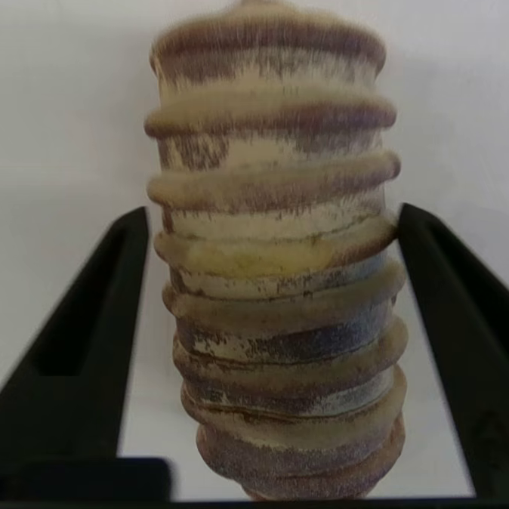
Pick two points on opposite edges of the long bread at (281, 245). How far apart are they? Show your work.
Real size: about 5.8 cm
Edges: (156, 251), (392, 240)
Apparent size = sqrt((392 - 156)^2 + (251 - 240)^2) = 236 px
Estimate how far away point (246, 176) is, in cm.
10.5
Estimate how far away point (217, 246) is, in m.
0.11
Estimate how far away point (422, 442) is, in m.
0.18
